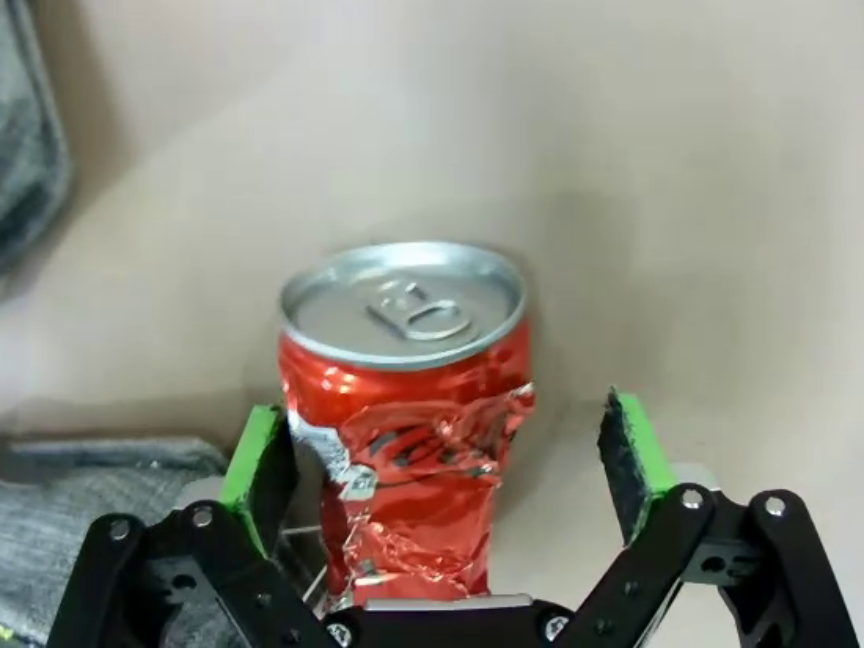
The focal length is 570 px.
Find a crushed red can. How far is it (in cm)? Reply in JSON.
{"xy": [401, 414], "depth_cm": 11.1}
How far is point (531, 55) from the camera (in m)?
0.123
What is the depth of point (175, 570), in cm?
9.1
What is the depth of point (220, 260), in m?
0.149
